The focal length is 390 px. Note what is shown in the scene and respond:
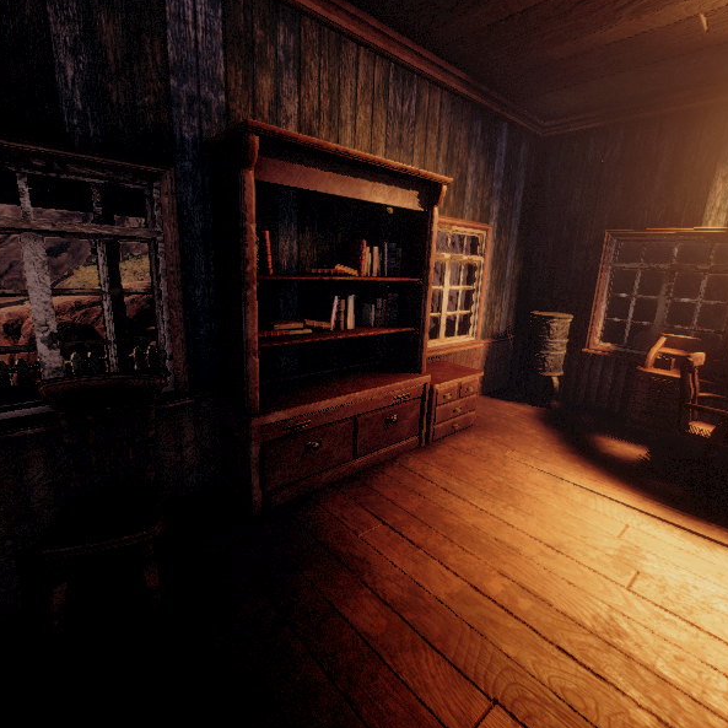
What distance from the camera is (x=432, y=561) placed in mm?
2605

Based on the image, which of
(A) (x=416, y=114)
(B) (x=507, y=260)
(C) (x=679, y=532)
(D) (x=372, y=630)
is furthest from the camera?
(B) (x=507, y=260)

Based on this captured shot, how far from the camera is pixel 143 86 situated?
248cm

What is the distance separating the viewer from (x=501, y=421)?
16.4 ft

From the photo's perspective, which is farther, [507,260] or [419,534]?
[507,260]

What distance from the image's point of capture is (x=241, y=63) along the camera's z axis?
283 centimetres

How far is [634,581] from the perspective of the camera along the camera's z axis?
2.50m

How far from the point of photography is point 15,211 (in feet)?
90.6

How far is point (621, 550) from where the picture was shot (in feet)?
9.09

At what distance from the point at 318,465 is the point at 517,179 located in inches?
191

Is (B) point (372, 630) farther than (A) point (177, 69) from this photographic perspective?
No

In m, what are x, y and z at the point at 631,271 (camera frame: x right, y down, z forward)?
(9.14, -3.13, 13.20)

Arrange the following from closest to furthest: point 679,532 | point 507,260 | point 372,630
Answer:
point 372,630, point 679,532, point 507,260

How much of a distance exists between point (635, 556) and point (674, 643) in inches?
27.1

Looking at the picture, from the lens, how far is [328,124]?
11.1ft

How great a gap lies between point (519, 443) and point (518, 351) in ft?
7.72

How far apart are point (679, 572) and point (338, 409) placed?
8.61ft

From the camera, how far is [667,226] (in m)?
4.72

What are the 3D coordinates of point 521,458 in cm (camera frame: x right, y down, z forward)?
(163, 98, 404)

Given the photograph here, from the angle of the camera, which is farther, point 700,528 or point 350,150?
point 700,528

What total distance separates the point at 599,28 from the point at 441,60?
4.65 ft

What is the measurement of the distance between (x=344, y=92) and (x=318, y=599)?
12.8ft

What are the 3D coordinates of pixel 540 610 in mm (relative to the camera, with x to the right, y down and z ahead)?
(1019, 1418, 2262)
